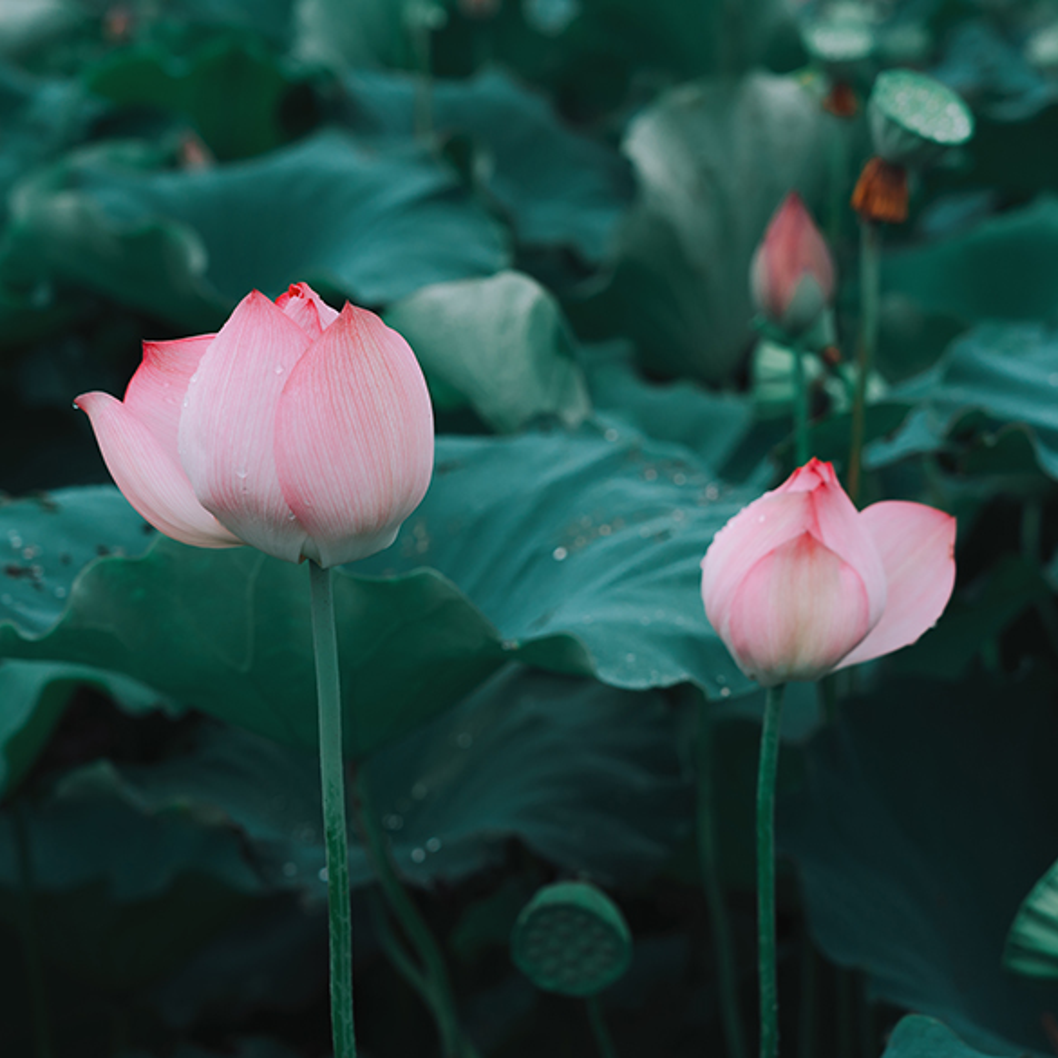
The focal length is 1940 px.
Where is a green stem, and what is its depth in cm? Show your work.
Location: (767, 872)
Opposite edges: (764, 1057), (771, 688)
Apparent size = sqrt((771 - 764)^2 + (1057 - 688)^2) = 369 px
True size: about 17.0 cm
Depth = focal length * true size / apparent size = 1940 * 17.0 / 369 = 89.4 cm
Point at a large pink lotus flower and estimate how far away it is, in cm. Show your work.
Location: (275, 431)
Opposite edges: (98, 438), (431, 427)
Apparent size = sqrt((431 - 98)^2 + (438 - 427)^2) = 333 px
True size: about 13.2 cm
Depth = focal length * true size / apparent size = 1940 * 13.2 / 333 = 76.9 cm
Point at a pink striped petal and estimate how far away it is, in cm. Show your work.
Location: (245, 425)
Opposite edges: (245, 299), (245, 541)
Apparent size = 541 - 299 = 242 px
True size: about 9.5 cm
Depth = focal length * true size / apparent size = 1940 * 9.5 / 242 = 76.2 cm
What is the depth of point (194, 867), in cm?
138.1
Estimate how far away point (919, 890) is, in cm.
123.7
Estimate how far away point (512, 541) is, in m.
1.197
